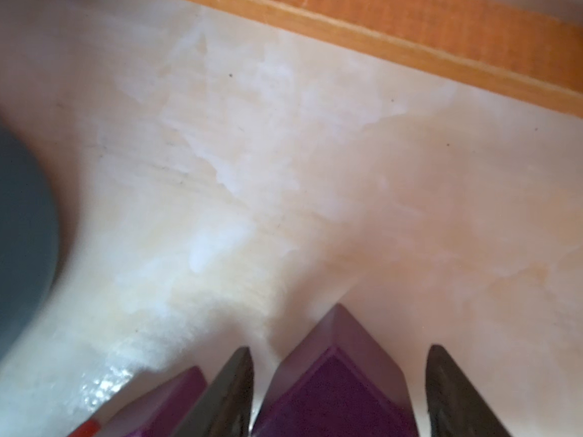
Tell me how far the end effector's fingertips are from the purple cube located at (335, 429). 1.9 centimeters, roughly.
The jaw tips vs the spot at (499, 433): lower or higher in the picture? The jaw tips are higher in the picture.
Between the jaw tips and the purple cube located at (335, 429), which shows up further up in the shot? The jaw tips are further up in the shot.
